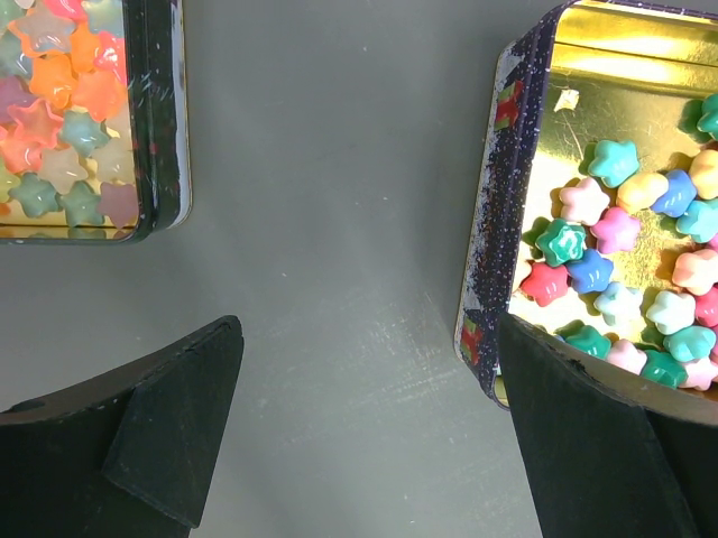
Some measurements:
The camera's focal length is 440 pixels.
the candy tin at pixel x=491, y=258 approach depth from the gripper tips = 5.2 centimeters.
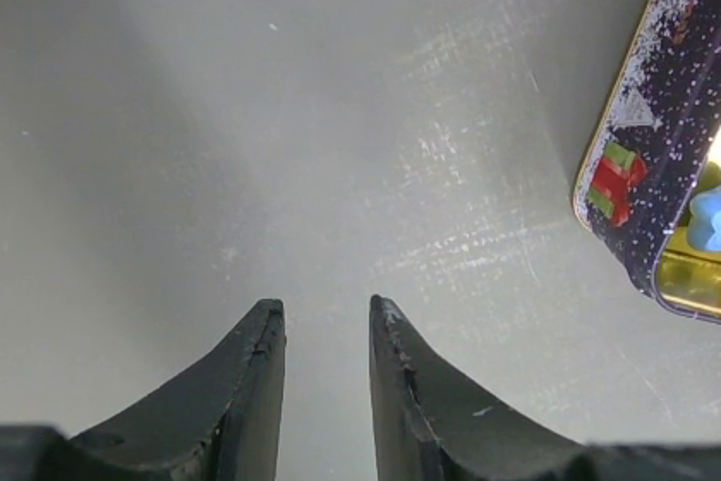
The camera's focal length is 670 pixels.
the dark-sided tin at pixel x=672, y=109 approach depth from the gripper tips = 4.5 centimeters.
